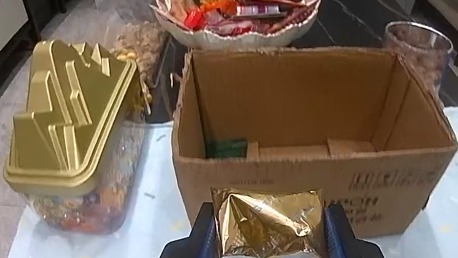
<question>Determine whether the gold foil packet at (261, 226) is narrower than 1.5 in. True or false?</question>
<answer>True</answer>
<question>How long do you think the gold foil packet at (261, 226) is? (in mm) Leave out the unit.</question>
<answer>35</answer>
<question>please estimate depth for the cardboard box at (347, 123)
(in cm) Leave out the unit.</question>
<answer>41.9</answer>
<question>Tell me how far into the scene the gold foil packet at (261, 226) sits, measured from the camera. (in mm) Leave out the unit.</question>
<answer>106</answer>
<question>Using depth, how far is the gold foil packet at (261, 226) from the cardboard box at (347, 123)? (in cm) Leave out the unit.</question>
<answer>32.9</answer>
